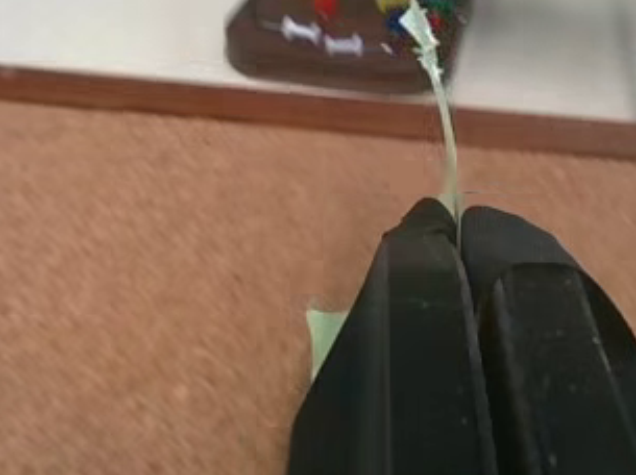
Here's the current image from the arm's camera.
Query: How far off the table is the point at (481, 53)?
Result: Its height is 0.000 m.
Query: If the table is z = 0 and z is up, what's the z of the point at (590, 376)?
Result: It's 0.107 m up.
